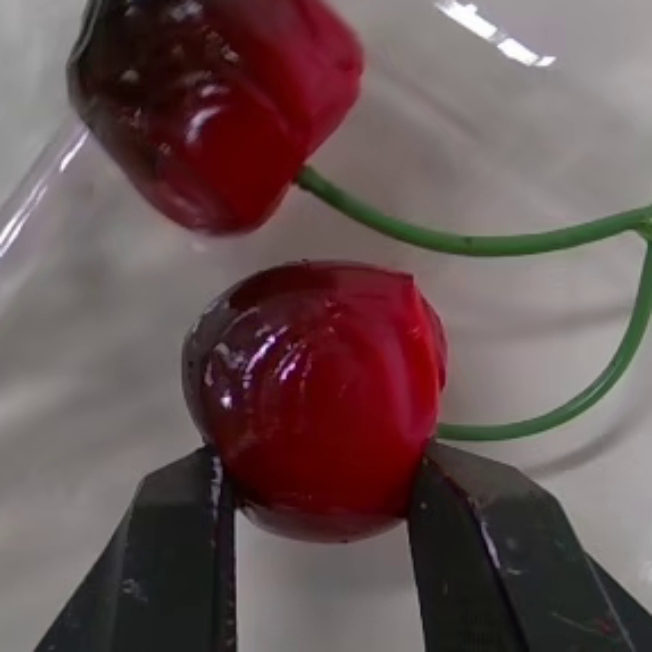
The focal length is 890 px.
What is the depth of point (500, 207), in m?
0.111
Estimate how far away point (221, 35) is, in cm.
8.6
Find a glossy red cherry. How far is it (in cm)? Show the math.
Pixel: (316, 362)
Endpoints: (315, 262), (315, 539)
Size in pixels = 539 - 262 = 277 px
True size ≈ 2.9 cm
Depth = focal length · true size / size in pixels = 890 · 2.9 / 277 = 9.3 cm
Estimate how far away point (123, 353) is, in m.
0.117
